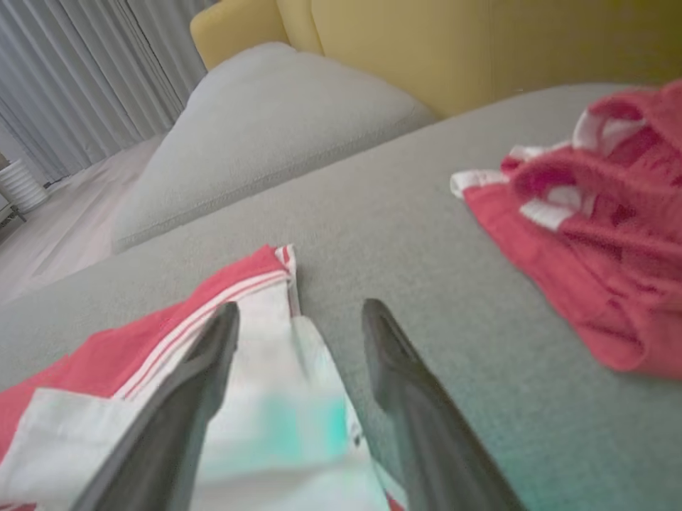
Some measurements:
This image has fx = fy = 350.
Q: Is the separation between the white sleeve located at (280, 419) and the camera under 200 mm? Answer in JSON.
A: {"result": true}
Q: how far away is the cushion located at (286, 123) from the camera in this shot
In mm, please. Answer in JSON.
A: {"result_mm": 569}
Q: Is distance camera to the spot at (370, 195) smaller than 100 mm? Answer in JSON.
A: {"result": false}
